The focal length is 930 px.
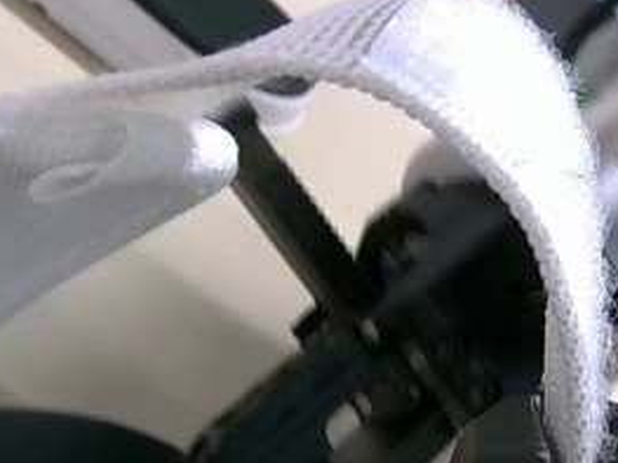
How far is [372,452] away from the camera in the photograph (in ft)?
0.52

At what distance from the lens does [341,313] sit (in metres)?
0.18

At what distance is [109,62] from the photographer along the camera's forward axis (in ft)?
1.10

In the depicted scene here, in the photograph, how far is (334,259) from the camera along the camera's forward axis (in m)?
0.18

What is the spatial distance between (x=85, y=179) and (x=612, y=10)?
13.5 centimetres

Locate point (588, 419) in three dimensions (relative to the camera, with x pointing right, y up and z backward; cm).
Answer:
(2.3, -1.5, -7.3)

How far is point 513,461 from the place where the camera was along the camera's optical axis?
0.07 metres

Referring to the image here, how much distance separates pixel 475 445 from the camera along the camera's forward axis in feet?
0.25

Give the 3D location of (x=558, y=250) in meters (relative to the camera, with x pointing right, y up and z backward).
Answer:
(0.021, -0.001, -0.077)

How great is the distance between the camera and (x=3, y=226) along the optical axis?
0.355ft

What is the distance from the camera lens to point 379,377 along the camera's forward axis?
6.35 inches

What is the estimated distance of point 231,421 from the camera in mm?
161

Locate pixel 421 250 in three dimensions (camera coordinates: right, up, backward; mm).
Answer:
(20, -3, -165)
